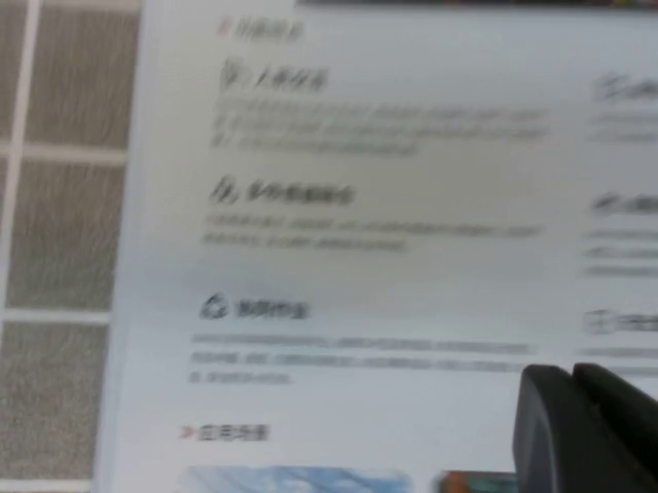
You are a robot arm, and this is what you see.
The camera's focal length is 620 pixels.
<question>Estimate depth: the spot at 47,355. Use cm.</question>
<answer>16.6 cm</answer>
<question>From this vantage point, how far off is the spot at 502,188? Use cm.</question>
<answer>18.5 cm</answer>
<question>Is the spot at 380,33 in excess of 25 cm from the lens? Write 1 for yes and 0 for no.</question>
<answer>0</answer>
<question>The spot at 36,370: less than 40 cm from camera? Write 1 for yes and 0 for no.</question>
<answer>1</answer>
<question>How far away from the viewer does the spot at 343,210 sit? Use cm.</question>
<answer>18.0 cm</answer>
